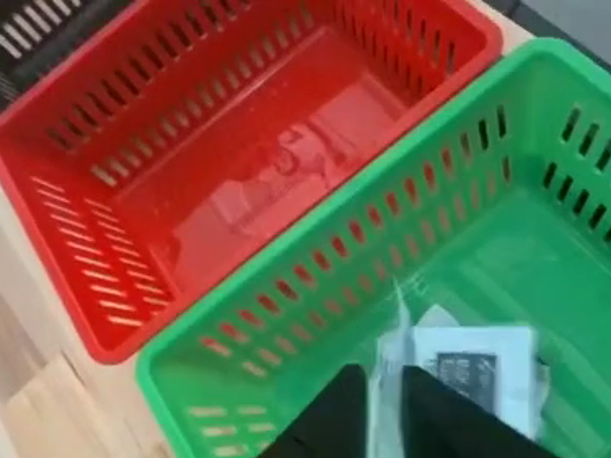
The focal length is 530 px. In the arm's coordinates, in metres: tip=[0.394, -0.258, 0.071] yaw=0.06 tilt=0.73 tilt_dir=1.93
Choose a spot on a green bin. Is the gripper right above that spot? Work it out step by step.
Green bin: at (593, 310)
Spot straight below the gripper: (422, 421)
Offset right in the picture ≈ 0.058 m
Offset up in the picture ≈ 0.034 m
Picture right, in the arm's axes = (cos(yaw), sin(yaw)) = (cos(0.06), sin(0.06)) = (0.998, 0.060)
Picture up, in the arm's axes = (-sin(yaw), cos(yaw)) = (-0.060, 0.998)
Move = offset right × picture right + offset up × picture up = 0.058 × (0.998, 0.060) + 0.034 × (-0.060, 0.998) = (0.056, 0.037) m
New position = tip + move = (0.394, -0.258) + (0.056, 0.037) = (0.450, -0.221) m
Length of the move = √(0.056² + 0.037²) = 0.067 m
Lined up (within 0.02 m)? 0.067 ≥ 0.02, so no
